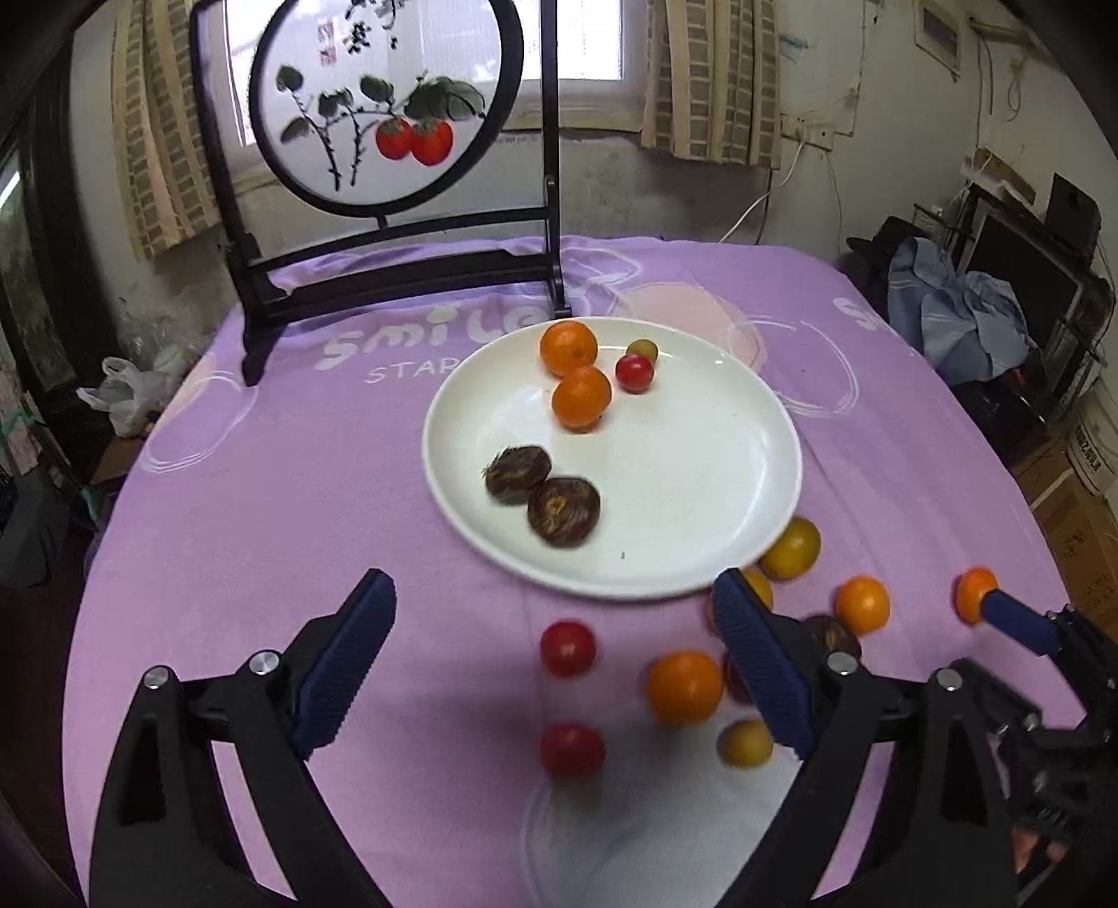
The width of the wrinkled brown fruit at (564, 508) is 1.6 inches.
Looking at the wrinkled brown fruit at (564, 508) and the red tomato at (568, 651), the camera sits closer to the red tomato.
